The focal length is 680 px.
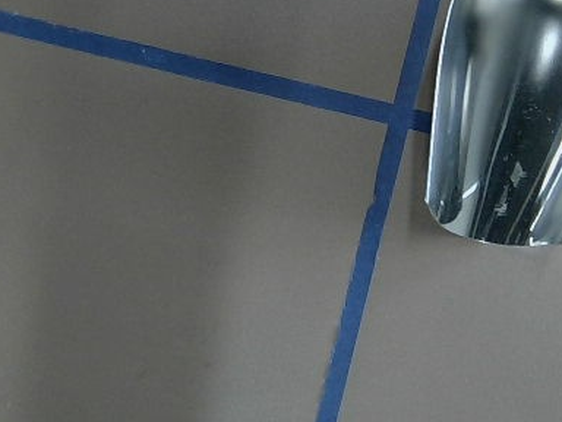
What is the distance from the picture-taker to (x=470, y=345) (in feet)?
1.08

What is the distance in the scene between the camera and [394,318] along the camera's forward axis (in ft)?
1.08

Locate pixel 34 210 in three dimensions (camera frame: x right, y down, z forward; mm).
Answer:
(-117, -1, 329)

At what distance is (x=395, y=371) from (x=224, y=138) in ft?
0.46

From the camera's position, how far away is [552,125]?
0.29m

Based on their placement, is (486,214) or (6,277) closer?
(486,214)

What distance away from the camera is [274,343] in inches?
13.06

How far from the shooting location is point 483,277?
1.065 feet

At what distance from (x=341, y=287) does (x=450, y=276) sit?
0.05 metres

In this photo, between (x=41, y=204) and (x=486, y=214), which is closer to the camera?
(x=486, y=214)

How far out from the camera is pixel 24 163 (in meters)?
0.33

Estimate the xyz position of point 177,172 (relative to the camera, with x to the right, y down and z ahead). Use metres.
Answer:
(-0.049, -0.019, 0.325)

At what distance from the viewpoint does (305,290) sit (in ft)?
1.08

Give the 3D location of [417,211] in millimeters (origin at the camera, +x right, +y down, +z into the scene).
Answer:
(66, 0, 323)

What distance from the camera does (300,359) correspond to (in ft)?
1.09

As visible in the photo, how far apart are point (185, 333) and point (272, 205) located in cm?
7.5

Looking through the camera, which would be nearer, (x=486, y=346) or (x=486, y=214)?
(x=486, y=214)

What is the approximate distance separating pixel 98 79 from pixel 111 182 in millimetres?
49

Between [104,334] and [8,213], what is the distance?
0.243 feet

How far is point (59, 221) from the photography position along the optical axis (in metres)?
0.33

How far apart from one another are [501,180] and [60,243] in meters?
0.21
